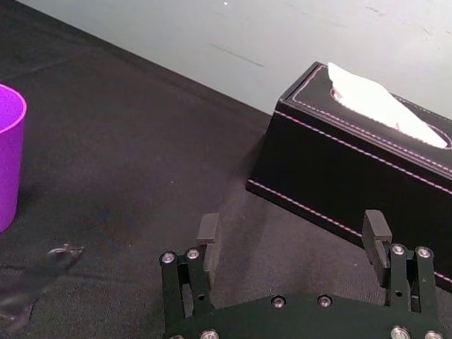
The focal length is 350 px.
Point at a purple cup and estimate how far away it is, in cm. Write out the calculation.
Pixel: (4, 104)
Edges: (5, 86), (5, 229)
Apparent span = 229 − 86 = 143 px
Real span ≈ 8.7 cm
Depth = focal length × real span ÷ apparent span = 350 × 8.7 ÷ 143 = 21.3 cm
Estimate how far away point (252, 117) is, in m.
0.422
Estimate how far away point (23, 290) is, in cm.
18.9
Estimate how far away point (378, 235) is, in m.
0.161
